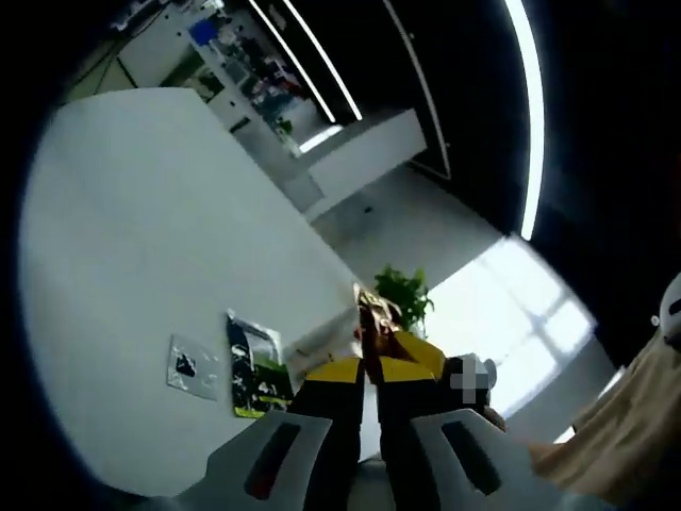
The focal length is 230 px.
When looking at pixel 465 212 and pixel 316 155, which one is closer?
pixel 316 155

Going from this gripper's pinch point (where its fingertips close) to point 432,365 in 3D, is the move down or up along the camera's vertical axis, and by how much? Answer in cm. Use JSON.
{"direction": "down", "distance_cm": 2.2}

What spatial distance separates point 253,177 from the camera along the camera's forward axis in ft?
2.572

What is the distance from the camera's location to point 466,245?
8.597ft

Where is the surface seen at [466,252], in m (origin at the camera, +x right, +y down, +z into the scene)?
(1.268, -0.114, 2.576)

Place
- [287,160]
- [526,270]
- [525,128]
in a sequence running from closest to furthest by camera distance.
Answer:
[287,160] < [525,128] < [526,270]

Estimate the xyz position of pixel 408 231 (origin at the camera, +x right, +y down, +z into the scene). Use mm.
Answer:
(604, -413, 2999)

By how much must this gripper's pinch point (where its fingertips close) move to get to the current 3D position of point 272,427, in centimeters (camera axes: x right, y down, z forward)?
(-2.5, -0.1, -7.4)

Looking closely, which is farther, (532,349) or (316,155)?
(316,155)

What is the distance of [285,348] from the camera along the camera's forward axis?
0.349 meters

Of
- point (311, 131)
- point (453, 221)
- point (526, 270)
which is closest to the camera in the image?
point (526, 270)

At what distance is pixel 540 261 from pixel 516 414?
70.71 inches

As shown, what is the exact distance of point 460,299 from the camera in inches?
92.05

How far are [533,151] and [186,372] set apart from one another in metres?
2.237

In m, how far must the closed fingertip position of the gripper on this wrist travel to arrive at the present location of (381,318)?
0.024

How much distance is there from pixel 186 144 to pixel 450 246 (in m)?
2.783

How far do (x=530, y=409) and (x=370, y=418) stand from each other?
225.0 centimetres

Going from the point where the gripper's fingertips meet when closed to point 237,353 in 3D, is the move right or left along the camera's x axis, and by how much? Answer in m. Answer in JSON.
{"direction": "left", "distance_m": 0.163}

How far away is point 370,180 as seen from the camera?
296.5 centimetres

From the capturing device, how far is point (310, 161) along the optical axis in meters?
2.568

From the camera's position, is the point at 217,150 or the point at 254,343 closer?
the point at 254,343

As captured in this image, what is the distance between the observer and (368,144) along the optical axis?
2.571 m

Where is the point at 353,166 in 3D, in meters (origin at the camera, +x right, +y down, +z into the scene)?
(-0.124, -1.228, 2.725)

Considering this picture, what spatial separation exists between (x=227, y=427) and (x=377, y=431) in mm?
394

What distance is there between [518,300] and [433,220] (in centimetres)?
154.1

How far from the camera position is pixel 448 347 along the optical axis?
2136 mm

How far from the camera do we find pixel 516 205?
2351 millimetres
